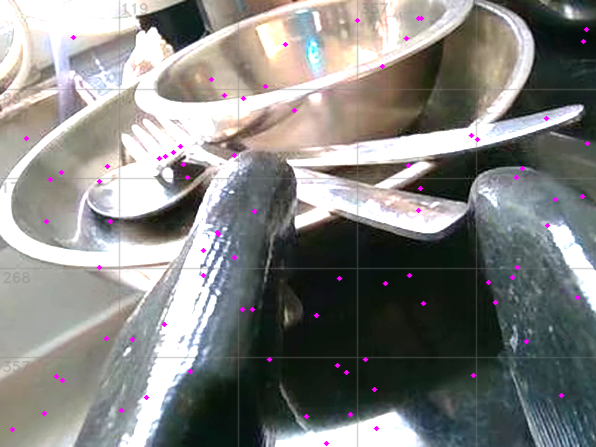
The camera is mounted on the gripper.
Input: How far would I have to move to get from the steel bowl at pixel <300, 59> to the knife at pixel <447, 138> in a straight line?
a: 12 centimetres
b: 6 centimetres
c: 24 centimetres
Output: a
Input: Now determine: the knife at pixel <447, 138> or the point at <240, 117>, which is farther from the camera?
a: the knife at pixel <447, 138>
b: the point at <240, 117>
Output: b
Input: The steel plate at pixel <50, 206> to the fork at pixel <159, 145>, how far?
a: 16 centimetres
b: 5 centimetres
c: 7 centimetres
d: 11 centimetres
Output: b
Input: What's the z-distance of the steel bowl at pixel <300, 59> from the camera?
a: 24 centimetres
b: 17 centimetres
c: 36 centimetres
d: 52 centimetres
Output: a
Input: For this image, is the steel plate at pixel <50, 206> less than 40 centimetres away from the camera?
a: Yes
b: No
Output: a
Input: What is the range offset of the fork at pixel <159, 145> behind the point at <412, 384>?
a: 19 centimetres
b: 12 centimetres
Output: b
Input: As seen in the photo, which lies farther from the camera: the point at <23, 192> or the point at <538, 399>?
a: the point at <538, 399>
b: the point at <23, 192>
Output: b
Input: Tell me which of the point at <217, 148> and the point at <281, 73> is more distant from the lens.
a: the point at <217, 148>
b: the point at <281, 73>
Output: b
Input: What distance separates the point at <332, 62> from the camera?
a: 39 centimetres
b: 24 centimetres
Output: b
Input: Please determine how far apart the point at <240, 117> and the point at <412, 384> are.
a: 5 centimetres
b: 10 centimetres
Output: b
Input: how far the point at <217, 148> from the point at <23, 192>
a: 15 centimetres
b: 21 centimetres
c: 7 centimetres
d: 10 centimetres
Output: c
